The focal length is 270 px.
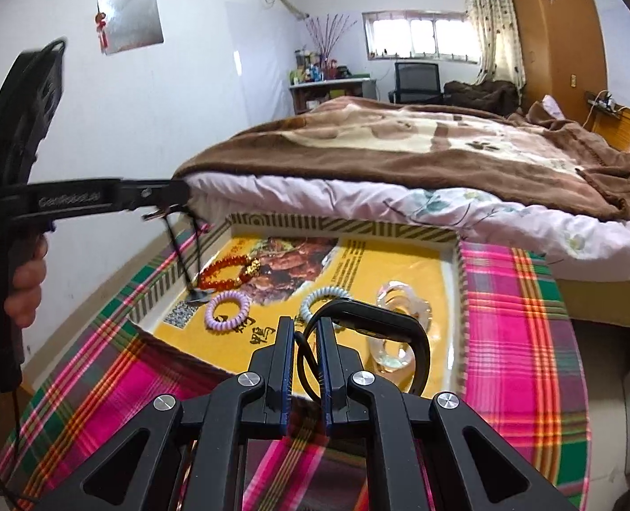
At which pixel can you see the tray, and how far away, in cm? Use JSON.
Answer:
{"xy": [456, 269], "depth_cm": 27.2}

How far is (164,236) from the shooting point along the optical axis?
1.434 meters

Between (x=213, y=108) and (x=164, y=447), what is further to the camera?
(x=213, y=108)

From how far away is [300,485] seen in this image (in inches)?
5.55

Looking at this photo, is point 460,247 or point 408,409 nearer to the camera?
point 408,409

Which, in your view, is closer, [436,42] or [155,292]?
[155,292]

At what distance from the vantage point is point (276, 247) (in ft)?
1.217

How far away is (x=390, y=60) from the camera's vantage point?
210.4 cm

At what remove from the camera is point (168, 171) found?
137.8 centimetres

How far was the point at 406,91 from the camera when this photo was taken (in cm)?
214.8

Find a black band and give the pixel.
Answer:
[375, 314]

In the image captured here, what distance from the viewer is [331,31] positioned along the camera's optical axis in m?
2.102

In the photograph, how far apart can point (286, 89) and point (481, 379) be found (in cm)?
268.6

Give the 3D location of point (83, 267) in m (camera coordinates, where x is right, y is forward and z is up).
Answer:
(-1.126, 0.986, -0.057)

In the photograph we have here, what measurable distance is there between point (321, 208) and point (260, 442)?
1.748 feet

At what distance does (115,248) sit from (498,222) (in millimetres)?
1561

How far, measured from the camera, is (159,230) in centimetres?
139.9

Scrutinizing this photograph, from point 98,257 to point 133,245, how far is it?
0.226 m

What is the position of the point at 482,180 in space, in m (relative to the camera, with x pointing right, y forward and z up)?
(0.435, 0.593, 0.192)
